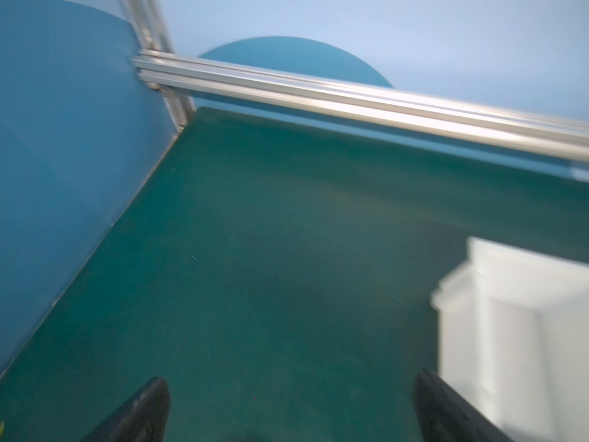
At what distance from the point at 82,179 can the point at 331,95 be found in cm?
34.3

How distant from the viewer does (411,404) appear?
22.5 cm

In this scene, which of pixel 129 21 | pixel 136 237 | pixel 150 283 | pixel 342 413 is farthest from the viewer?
pixel 129 21

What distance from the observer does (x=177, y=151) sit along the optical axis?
401 mm

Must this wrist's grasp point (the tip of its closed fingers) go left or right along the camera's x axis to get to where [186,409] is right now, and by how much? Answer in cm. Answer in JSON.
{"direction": "left", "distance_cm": 9.8}

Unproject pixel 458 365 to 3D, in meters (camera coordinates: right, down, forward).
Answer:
(0.138, 0.114, 0.204)

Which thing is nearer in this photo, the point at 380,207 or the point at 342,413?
the point at 342,413

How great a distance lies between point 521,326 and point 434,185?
0.19 metres

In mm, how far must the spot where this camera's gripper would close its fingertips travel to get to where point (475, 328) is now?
179

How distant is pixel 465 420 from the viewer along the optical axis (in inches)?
2.60

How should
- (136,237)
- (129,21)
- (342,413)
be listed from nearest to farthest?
(342,413)
(136,237)
(129,21)

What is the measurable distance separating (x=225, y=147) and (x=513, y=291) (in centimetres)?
41.2

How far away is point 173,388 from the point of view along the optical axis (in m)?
0.23

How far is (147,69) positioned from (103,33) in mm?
55

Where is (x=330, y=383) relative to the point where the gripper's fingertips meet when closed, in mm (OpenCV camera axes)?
(39, 91, 143)

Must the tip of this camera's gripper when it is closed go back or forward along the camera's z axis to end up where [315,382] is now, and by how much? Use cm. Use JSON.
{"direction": "forward", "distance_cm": 14.4}

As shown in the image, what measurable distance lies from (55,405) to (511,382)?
0.44 meters

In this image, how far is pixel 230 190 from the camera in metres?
0.36

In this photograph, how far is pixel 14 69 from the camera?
25.4 centimetres

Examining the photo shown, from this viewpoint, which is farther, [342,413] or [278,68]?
[278,68]

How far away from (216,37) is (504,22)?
1.137 ft

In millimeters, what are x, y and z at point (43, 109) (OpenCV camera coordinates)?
(-282, -117, 279)

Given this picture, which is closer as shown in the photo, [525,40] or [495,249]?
[495,249]

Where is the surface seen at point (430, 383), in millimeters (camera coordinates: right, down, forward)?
(46, 51, 81)

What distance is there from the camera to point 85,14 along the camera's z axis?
0.31 metres

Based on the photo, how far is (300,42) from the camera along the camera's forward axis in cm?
35.2

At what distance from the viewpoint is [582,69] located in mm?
300
